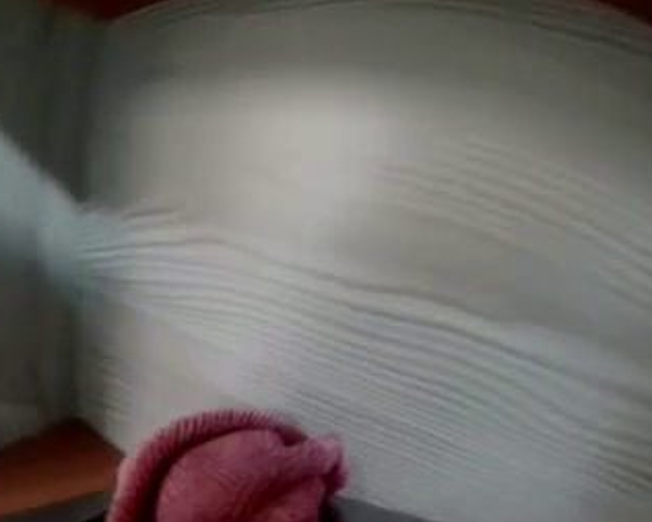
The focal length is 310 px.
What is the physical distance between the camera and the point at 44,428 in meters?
0.09

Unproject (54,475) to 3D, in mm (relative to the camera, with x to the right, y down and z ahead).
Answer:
(-108, 90, 76)

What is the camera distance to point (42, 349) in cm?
9.1

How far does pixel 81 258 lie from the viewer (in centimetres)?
10.6

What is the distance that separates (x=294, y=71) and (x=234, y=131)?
0.95 inches

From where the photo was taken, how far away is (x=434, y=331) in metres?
0.08

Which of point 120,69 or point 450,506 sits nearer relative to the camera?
point 450,506

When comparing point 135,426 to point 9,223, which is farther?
point 135,426

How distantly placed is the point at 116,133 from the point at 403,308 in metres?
0.12

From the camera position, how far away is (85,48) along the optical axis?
0.09 meters

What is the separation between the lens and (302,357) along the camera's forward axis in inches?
3.37

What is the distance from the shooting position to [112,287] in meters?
0.10

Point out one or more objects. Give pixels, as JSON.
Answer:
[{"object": "bunched pink cloth", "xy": [199, 508]}]

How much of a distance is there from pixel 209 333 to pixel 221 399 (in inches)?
0.92

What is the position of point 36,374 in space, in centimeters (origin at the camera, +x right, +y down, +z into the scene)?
(-12.1, 4.6, 8.8)

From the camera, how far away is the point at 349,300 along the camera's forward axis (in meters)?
0.08

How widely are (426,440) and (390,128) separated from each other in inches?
3.11

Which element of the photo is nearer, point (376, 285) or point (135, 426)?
point (376, 285)
